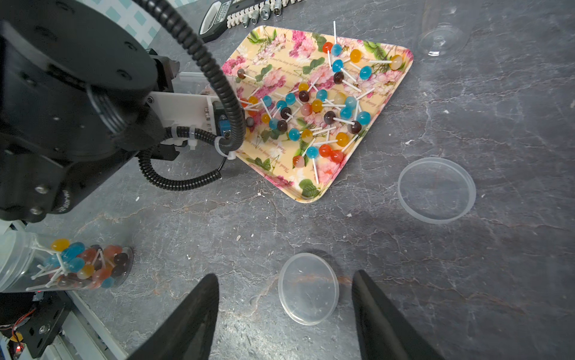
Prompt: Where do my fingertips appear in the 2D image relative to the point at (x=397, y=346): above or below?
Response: above

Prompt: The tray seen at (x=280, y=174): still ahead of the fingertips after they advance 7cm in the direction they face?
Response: yep

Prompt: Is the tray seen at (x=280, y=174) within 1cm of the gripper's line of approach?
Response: nope

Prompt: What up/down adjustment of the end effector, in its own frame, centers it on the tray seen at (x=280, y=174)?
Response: 2.4cm down

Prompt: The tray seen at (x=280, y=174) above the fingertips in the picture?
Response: yep

